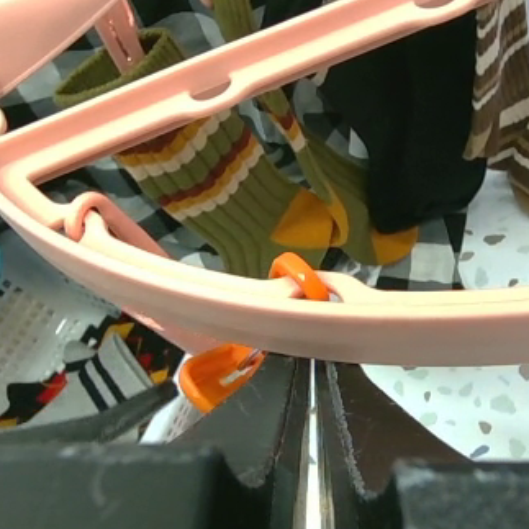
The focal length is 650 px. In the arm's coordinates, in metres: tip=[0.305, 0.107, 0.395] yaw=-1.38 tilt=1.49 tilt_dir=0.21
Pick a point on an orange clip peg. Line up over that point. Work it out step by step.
Orange clip peg: pixel (215, 374)
Spot straight below the gripper: (311, 339)
Error right in the image ~ -0.016 m
Error up in the image ~ -0.013 m
Image right, in the arm's axes = (cos(yaw), sin(yaw)) = (cos(-1.38), sin(-1.38)) = (0.190, -0.982)
Image up, in the arm's axes = (-sin(yaw), cos(yaw)) = (0.982, 0.190)
Move = error right * image right + error up * image up = -0.016 * (0.190, -0.982) + (-0.013) * (0.982, 0.190) = (-0.016, 0.013) m
New position = tip + move = (0.305, 0.107) + (-0.016, 0.013) = (0.289, 0.120) m
Distance to move = sqrt((-0.016)**2 + 0.013**2) = 0.021 m
Lined up already (within 0.02 m)? 0.021 >= 0.02, so no
